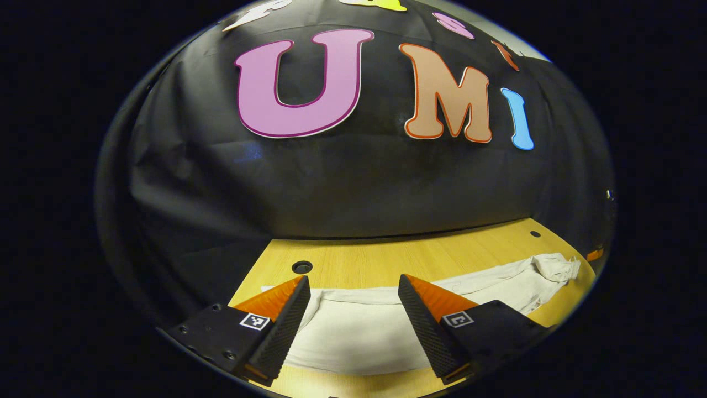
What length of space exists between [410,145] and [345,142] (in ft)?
0.48

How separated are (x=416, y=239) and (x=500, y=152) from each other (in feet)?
1.40

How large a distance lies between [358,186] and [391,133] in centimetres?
15.5

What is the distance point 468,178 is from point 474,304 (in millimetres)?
449

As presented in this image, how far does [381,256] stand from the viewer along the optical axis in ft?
1.46

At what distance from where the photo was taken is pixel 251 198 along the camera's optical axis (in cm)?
39.7

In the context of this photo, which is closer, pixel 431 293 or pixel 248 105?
pixel 431 293

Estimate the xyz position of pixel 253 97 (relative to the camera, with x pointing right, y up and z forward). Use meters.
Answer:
(-0.221, 0.265, 0.280)

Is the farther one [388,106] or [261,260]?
[261,260]

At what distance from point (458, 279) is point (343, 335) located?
288mm

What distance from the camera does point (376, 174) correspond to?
39.6 centimetres

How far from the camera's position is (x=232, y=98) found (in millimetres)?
271

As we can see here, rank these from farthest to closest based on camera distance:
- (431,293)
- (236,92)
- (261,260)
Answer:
(261,260)
(236,92)
(431,293)

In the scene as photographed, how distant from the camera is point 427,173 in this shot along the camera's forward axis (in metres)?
0.41

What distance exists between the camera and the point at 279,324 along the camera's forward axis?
0.07 metres

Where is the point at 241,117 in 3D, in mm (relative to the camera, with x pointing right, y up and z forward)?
(-253, 218, 299)

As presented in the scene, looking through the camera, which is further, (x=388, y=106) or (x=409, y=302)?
(x=388, y=106)

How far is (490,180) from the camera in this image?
0.43 m

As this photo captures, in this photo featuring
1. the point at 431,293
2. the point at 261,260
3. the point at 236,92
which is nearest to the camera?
the point at 431,293

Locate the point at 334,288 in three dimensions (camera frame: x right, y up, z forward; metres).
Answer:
(-0.040, -0.215, 0.345)

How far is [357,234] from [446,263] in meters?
0.26

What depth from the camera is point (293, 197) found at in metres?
0.41

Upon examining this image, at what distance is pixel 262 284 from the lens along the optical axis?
0.34 meters
